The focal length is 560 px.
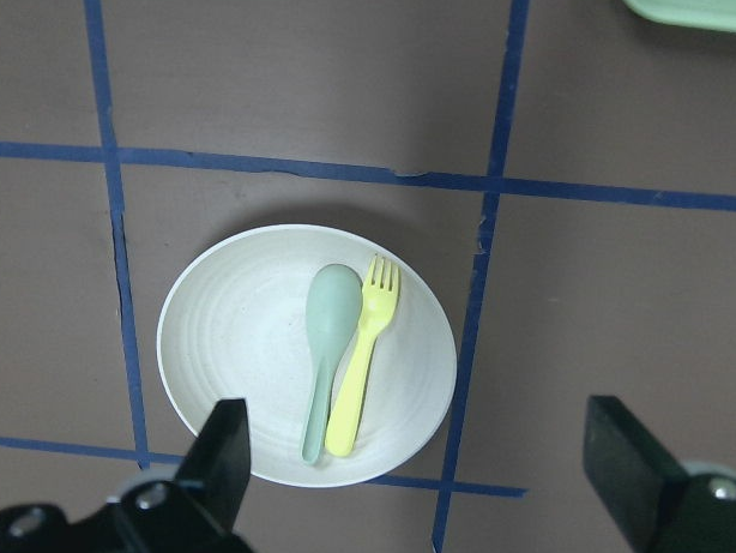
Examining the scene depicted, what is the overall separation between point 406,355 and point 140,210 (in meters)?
0.20

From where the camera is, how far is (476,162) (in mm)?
340

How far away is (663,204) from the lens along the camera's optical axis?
34.2cm

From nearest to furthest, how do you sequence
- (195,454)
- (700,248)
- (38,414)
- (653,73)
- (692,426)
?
(195,454), (653,73), (700,248), (692,426), (38,414)

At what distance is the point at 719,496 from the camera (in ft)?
0.31

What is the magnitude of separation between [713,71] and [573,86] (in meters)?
0.08

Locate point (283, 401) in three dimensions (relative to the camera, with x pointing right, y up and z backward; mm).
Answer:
(-61, -91, -409)

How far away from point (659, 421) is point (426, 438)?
17.2 centimetres

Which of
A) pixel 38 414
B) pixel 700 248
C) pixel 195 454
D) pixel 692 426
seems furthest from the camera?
pixel 38 414

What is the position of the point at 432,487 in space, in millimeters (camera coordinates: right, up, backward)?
(50, -165, -438)

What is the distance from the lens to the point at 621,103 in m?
0.32

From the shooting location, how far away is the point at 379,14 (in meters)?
0.31

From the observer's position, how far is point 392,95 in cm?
32.8

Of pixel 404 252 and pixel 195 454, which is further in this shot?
pixel 404 252

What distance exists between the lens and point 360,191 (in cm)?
35.2

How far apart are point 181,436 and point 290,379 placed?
0.10m

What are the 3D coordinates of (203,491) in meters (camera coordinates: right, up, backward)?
(-0.032, -0.042, -0.109)

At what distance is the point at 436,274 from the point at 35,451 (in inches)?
13.74

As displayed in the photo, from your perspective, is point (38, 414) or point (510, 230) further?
point (38, 414)

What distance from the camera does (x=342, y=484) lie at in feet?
1.33

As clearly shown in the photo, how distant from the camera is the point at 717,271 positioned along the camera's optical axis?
356 millimetres

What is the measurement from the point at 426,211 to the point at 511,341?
0.11m
